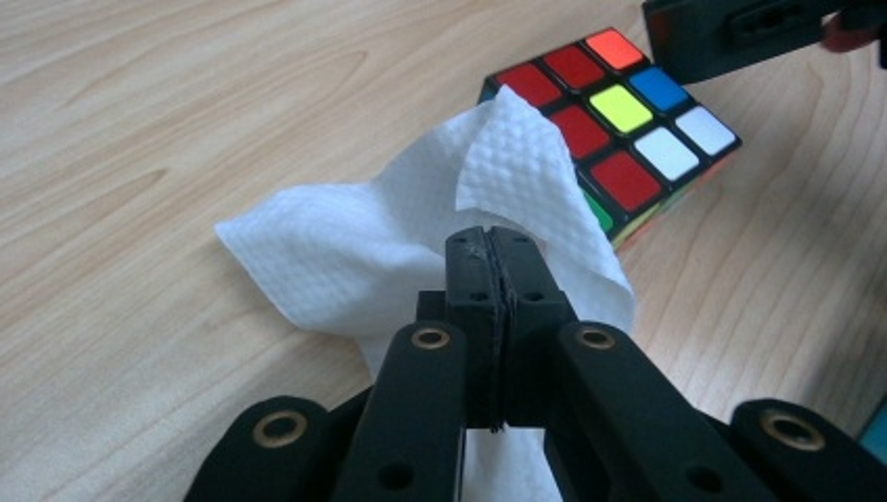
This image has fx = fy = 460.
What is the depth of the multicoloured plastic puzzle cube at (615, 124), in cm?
13.1
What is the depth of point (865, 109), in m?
0.247
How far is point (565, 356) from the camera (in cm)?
6.3
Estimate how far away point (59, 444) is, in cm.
11.6
